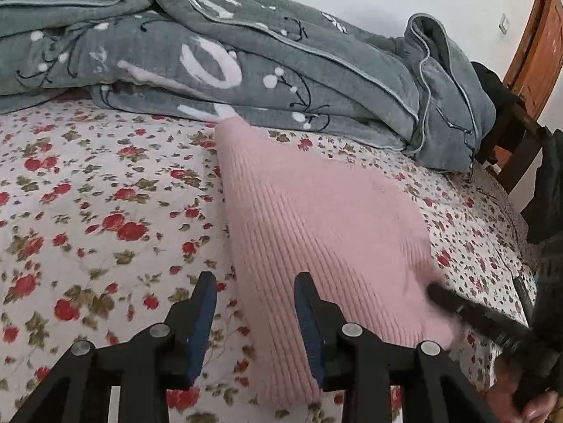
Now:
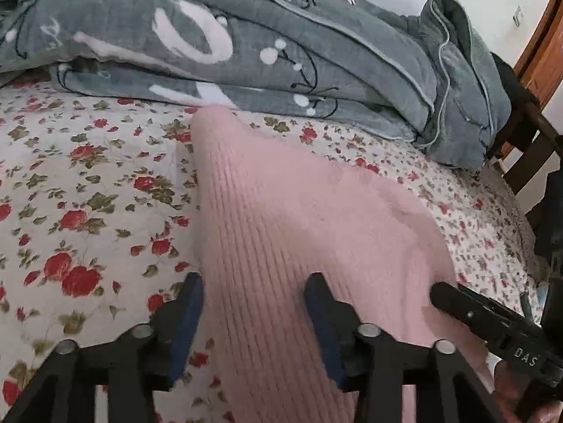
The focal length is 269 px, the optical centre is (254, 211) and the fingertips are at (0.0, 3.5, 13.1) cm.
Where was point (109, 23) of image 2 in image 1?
[146, 54]
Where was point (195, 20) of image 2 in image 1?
[211, 54]
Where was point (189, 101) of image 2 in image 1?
[209, 118]
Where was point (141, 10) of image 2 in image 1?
[170, 45]
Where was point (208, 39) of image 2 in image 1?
[222, 69]
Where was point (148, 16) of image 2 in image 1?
[176, 50]
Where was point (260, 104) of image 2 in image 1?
[265, 120]
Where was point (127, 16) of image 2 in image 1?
[160, 49]
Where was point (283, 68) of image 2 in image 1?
[282, 91]
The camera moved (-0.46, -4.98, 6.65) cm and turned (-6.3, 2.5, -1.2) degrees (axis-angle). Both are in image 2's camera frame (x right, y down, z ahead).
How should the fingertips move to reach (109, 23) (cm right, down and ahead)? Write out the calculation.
Same point in image 1: (146, 54)
Lens distortion: too large to triangulate
Estimated depth ≈ 18.5 cm
Right of the camera ≈ -14.2 cm
Down from the camera ≈ -18.3 cm
Offset = (right, down, depth) - fingertips = (-14.2, -18.3, 18.5) - (0.0, 3.5, 13.1) = (-14.2, -21.8, 5.4) cm
Between the fingers? no
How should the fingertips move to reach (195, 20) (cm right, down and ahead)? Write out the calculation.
Same point in image 1: (211, 54)
Lens distortion: too large to triangulate
Estimated depth ≈ 22.3 cm
Right of the camera ≈ -6.2 cm
Down from the camera ≈ -19.8 cm
Offset = (right, down, depth) - fingertips = (-6.2, -19.8, 22.3) - (0.0, 3.5, 13.1) = (-6.2, -23.3, 9.2) cm
Between the fingers? no
